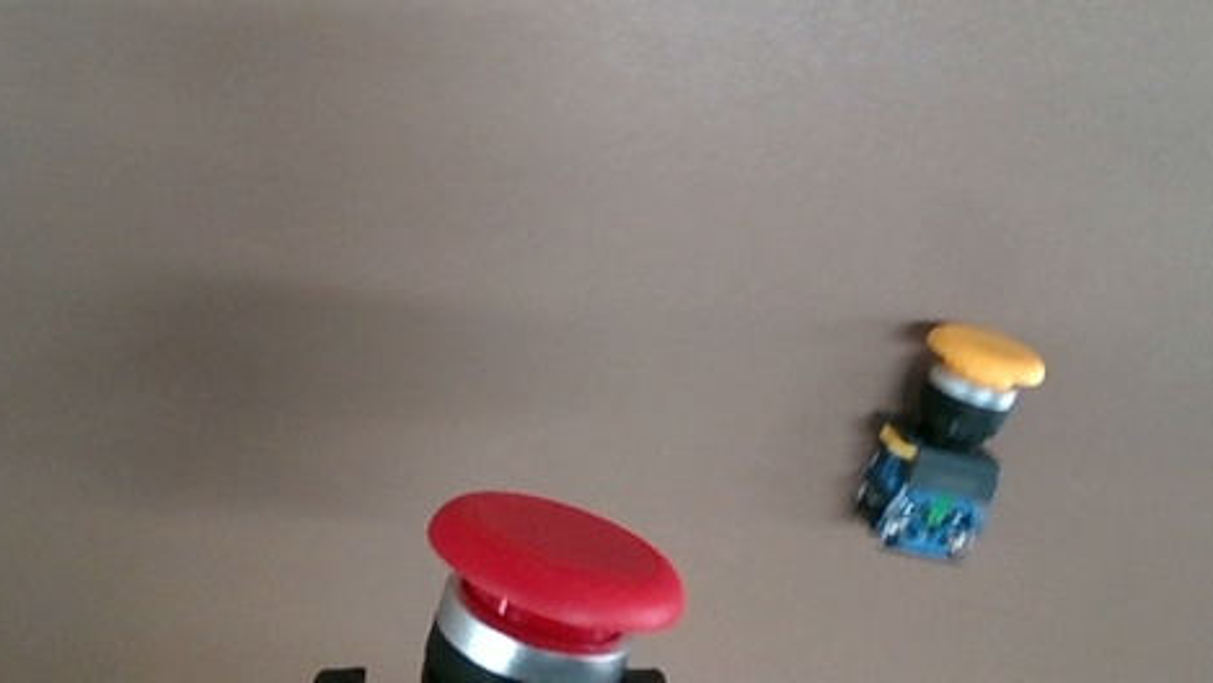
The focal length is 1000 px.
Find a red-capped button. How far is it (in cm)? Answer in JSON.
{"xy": [554, 562], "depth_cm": 14.5}
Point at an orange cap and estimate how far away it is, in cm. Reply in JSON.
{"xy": [955, 422], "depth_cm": 32.9}
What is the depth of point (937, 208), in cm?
33.1
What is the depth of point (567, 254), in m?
0.327
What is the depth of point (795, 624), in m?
0.380
